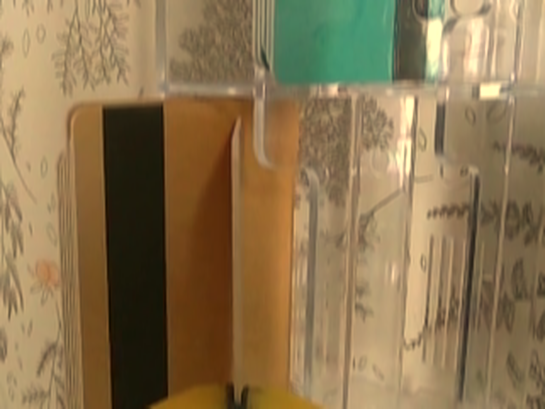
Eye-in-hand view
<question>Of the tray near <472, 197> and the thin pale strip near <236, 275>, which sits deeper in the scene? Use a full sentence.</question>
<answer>From the camera's viewpoint, the farther of the tray near <472, 197> and the thin pale strip near <236, 275> is the tray.</answer>
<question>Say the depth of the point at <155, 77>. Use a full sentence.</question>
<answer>From the viewpoint of this photo, the point at <155, 77> is 25.2 centimeters away.</answer>
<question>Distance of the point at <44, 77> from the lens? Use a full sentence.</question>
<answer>The point at <44, 77> lies at roughly 28.6 centimeters from the camera.</answer>
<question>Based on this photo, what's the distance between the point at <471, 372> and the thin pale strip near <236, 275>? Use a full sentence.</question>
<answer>From the point at <471, 372> to the thin pale strip near <236, 275> it is 10.6 centimeters.</answer>
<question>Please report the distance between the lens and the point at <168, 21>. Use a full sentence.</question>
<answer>The point at <168, 21> appears at a camera distance of 24.4 centimeters.</answer>
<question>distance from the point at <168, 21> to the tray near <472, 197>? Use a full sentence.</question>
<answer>distance from the point at <168, 21> to the tray near <472, 197> is roughly 12.7 centimeters</answer>
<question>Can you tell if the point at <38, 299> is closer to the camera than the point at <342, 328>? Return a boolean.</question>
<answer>false</answer>
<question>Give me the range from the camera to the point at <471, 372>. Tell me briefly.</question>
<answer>The point at <471, 372> sits 20.5 centimeters from the camera.</answer>
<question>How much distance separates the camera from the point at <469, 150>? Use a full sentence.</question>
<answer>The point at <469, 150> lies at roughly 19.3 centimeters from the camera.</answer>
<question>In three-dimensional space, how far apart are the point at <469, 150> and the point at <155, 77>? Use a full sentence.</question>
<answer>The segment joining the point at <469, 150> and the point at <155, 77> has a length of 12.2 centimeters.</answer>
